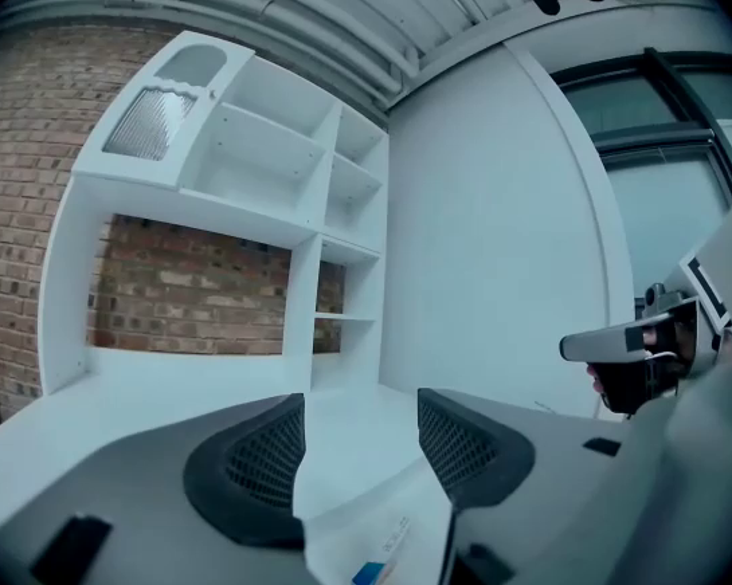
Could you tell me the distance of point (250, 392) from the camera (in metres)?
0.488

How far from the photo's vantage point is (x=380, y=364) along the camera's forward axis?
114.3 centimetres

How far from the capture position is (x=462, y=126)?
0.924 metres

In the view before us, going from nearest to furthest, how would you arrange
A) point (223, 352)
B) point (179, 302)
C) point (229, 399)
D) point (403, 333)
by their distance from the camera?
point (229, 399) → point (179, 302) → point (223, 352) → point (403, 333)

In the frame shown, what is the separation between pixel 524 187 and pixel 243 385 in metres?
1.298

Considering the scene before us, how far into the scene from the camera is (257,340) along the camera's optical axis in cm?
71.7

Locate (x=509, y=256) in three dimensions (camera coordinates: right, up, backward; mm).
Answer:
(590, 149, -733)

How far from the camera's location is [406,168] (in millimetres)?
1203

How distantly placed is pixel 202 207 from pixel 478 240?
1019mm

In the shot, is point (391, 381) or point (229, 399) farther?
point (391, 381)

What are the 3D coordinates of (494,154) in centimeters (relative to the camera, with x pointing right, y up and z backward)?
(63.3, 67.7, -79.4)

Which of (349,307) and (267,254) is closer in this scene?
(267,254)

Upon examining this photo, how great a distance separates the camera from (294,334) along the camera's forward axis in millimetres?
624

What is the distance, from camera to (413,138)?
46.86 inches

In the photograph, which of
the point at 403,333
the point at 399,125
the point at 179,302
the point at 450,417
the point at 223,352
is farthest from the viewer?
the point at 399,125

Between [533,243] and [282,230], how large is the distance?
36.37 inches

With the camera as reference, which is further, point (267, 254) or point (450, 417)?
point (267, 254)

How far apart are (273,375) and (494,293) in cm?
92.1

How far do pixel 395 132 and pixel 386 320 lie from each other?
1.408 metres

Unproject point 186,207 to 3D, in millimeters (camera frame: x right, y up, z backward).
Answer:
(-473, 231, -405)

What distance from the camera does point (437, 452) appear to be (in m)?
0.072

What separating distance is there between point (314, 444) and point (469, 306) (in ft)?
2.577

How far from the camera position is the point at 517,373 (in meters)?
0.644
